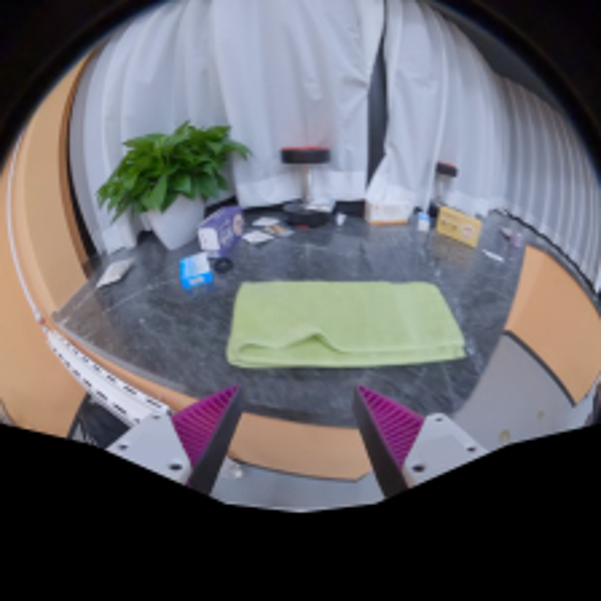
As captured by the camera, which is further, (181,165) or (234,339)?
(181,165)

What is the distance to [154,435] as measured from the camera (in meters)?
0.075

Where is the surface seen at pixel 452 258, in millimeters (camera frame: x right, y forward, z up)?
(457, 596, 123)

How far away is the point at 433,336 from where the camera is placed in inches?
13.48

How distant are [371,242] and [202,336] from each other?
524 mm

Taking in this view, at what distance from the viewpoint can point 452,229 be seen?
0.702m

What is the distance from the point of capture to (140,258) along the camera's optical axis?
2.117ft

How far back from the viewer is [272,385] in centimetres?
31.7

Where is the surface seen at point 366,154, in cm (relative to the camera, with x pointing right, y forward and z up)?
(22.5, 67.3, 50.0)

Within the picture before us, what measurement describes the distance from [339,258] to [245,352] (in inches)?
14.12

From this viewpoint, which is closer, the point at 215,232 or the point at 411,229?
the point at 215,232

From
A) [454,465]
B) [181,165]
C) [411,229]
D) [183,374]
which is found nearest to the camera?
[454,465]

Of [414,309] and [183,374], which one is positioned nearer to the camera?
[183,374]

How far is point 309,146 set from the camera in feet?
2.230

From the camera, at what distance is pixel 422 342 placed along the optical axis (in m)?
0.337

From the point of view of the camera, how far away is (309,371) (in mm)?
333

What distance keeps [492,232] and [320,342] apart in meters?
1.138

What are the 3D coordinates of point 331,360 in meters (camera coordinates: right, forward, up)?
(0.044, 0.332, -0.089)

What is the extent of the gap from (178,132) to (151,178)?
15.9 centimetres

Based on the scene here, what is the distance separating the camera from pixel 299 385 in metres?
0.316

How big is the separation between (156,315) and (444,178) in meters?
1.223

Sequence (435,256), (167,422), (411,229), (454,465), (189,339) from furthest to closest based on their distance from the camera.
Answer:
(411,229)
(435,256)
(189,339)
(167,422)
(454,465)

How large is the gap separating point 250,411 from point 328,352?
0.462 ft
